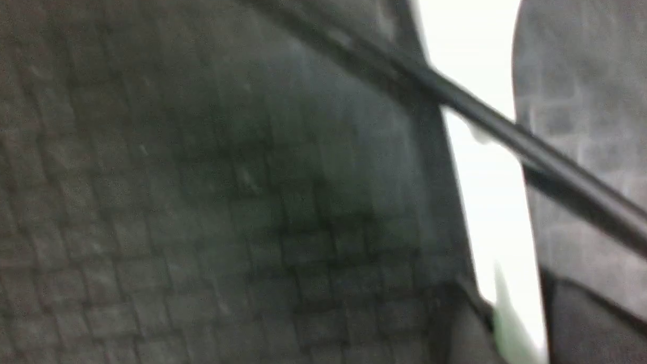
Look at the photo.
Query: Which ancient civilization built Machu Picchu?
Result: The Inca
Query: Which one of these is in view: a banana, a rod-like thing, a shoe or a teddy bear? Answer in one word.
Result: Rod
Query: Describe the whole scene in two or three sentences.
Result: A blurry close-up shows a dark surface with a woven or brick-like pattern. A long bright white object runs down the right side, with a thin dark rod-like thing crossing over it at an angle. Dark shapes that may be gripper fingers show at the lower right.
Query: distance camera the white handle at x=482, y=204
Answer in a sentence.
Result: The scene depth at the white handle at x=482, y=204 is 11.5 cm.
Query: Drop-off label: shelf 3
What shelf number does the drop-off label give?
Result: Shelf 3
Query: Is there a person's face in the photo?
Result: No, there isn't.
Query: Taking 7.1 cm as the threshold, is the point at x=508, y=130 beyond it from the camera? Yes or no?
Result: Yes.
